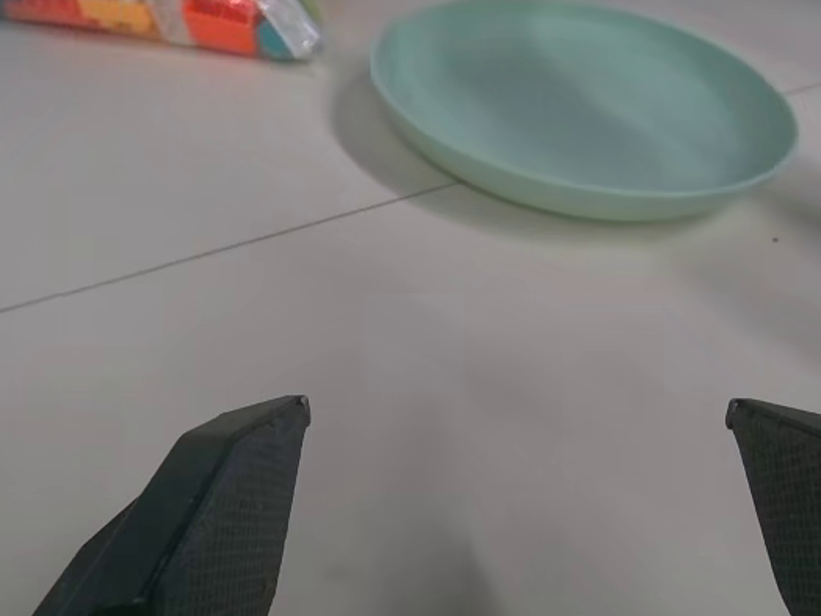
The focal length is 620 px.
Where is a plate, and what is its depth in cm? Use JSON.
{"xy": [583, 104], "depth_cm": 30.7}
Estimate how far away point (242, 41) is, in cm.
30.0
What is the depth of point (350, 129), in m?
0.275
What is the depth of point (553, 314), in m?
0.208
